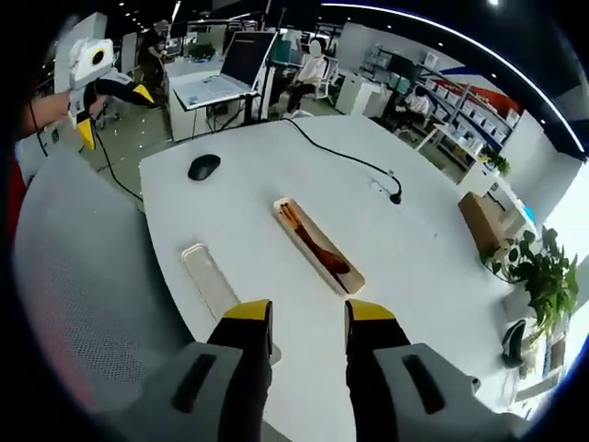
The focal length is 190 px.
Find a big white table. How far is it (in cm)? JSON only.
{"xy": [405, 267], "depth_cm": 39.8}
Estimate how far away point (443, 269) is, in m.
0.418
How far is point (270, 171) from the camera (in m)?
0.507
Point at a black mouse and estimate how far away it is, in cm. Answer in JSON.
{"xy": [203, 167], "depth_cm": 42.3}
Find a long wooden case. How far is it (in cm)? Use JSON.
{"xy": [318, 245], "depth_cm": 37.2}
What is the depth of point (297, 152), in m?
0.601
